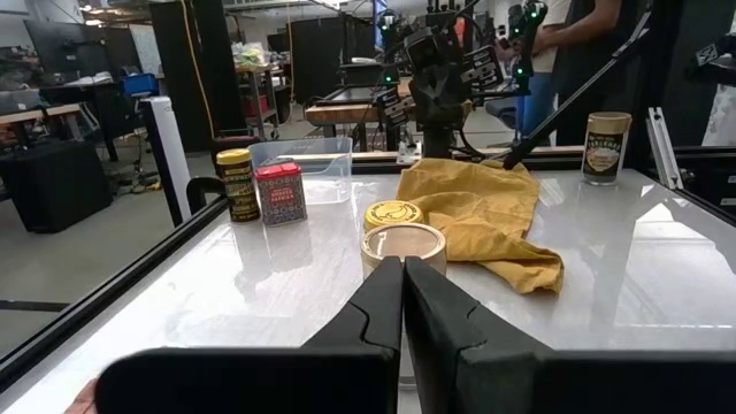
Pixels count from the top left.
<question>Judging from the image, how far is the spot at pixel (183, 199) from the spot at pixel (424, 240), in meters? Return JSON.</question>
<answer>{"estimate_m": 2.42}</answer>
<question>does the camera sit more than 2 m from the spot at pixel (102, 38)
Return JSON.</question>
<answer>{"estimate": true}</answer>
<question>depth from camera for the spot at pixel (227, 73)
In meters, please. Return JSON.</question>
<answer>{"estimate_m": 3.97}</answer>
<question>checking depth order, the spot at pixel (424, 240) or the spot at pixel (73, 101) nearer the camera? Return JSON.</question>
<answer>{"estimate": "spot at pixel (424, 240)"}</answer>
